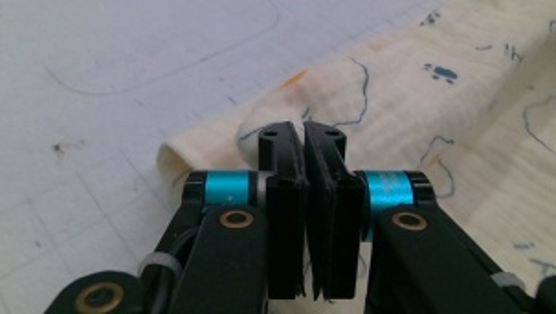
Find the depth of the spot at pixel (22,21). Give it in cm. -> About 21.5 cm from the camera.
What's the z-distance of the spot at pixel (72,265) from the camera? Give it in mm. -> Looks like 138 mm.
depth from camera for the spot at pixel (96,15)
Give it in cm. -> 22.9 cm or so.
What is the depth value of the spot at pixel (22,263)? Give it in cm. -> 13.6 cm from the camera.
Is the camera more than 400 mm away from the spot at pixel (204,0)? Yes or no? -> No
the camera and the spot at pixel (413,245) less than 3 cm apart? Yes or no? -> No
